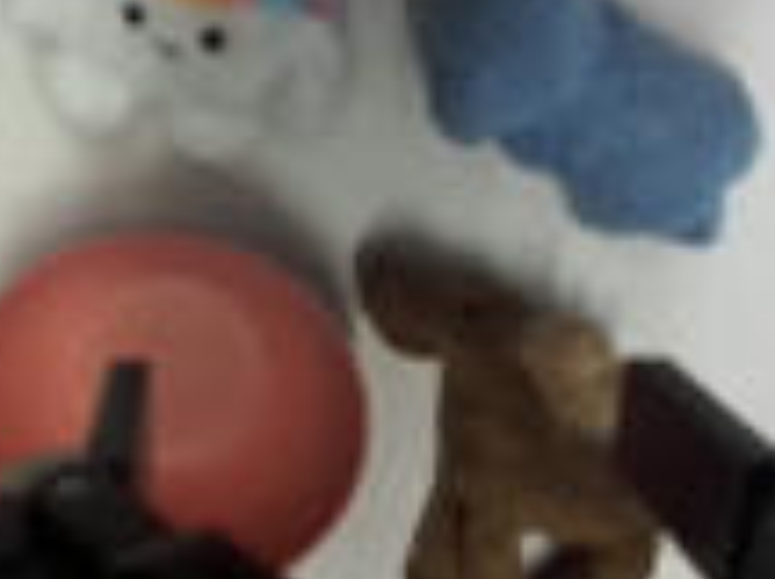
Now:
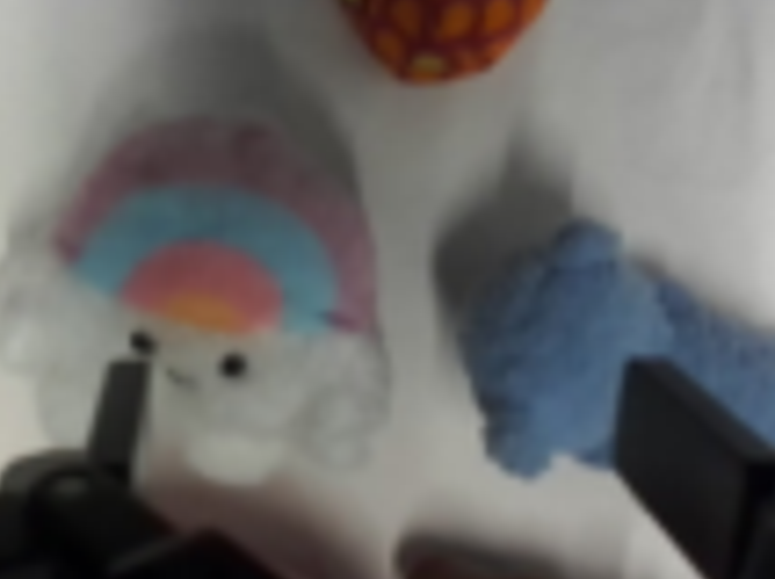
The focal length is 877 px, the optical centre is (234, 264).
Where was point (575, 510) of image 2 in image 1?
[516, 222]
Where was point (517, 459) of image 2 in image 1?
[456, 123]
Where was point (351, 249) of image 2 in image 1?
out of view
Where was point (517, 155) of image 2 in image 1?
out of view
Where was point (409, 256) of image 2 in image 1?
out of view
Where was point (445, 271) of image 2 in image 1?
out of view
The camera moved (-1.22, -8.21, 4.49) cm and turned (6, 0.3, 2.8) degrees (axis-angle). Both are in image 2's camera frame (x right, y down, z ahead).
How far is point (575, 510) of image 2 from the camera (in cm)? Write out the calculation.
In image 1: (516, 222)
Lens distortion: small
With the camera's turn undone = (516, 222) rotated by (-6, -0.3, -2.8) degrees = (511, 300)
Shift in y = 300 - 510 = -210 px
Pixels from centre = 300 - 264 = 36 px
Depth = (focal length · move down - pixels from centre · move ahead) / shift = (877 · (-8.21) - 36 · 4.49) / (-210) = (-7200.17 - 161.64) / (-210) = -7361.81 / (-210) = 35.1 cm
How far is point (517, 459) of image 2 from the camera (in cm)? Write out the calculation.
In image 1: (456, 123)
Lens distortion: small
With the camera's turn undone = (456, 123) rotated by (-6, -0.3, -2.8) degrees = (444, 206)
Shift in y = 206 - 459 = -253 px
Pixels from centre = 206 - 264 = -58 px
Depth = (focal length · move down - pixels from centre · move ahead) / shift = (877 · (-8.21) - (-58) · 4.49) / (-253) = (-7200.17 - (-260.42)) / (-253) = -6939.75 / (-253) = 27.4 cm
